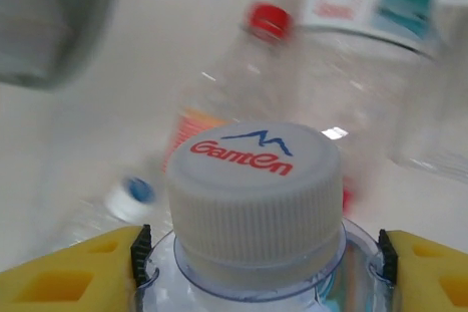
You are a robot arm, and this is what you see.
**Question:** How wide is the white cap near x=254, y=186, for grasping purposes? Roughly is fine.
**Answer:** 3 centimetres

